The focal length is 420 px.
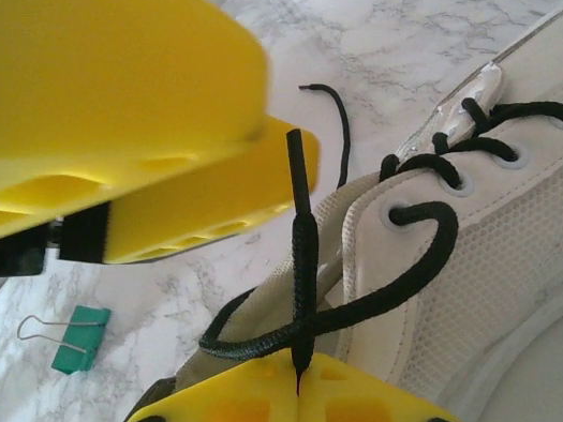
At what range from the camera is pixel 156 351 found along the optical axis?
0.277m

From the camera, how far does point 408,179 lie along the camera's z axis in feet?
0.354

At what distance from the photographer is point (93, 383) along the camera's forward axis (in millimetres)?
306

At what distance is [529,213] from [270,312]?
0.252ft

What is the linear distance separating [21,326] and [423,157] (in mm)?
508

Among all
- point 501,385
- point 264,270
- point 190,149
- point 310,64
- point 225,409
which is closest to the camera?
point 190,149

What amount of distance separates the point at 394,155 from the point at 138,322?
0.256 metres

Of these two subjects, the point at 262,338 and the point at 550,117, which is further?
the point at 550,117

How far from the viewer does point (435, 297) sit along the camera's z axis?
0.095 metres

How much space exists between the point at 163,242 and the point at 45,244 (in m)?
0.035

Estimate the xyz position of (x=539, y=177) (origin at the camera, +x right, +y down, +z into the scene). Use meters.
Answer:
(0.066, -0.009, 0.105)

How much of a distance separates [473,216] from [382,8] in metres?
0.285

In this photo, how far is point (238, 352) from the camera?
0.289 ft

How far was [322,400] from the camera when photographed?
0.070m

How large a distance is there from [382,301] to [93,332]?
316mm

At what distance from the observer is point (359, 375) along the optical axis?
0.255 feet

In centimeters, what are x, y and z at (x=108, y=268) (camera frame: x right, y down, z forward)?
(-16.3, 5.4, 40.2)

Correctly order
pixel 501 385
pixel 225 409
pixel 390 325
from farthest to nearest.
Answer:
pixel 501 385, pixel 390 325, pixel 225 409

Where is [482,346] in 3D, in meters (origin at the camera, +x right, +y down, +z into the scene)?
(0.051, 0.034, 0.104)

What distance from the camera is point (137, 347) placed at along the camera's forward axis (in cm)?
29.5

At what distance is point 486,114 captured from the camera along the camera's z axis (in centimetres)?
13.0

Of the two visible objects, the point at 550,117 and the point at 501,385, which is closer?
the point at 550,117

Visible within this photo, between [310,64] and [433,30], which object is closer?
[433,30]
